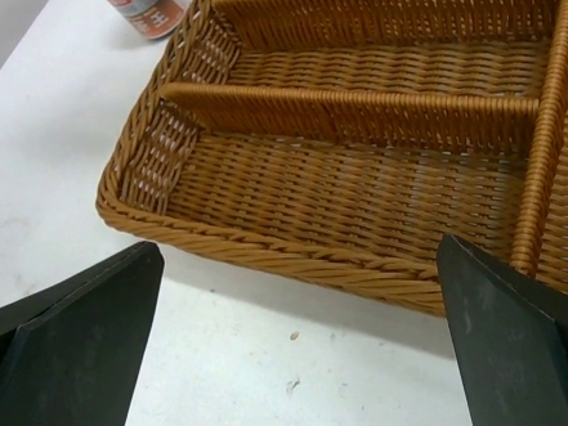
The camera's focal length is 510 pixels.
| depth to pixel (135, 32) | 21.0 in |
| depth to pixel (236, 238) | 10.9 in |
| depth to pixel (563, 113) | 9.5 in |
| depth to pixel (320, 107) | 11.8 in |
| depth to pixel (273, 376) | 11.7 in |
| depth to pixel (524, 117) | 9.4 in |
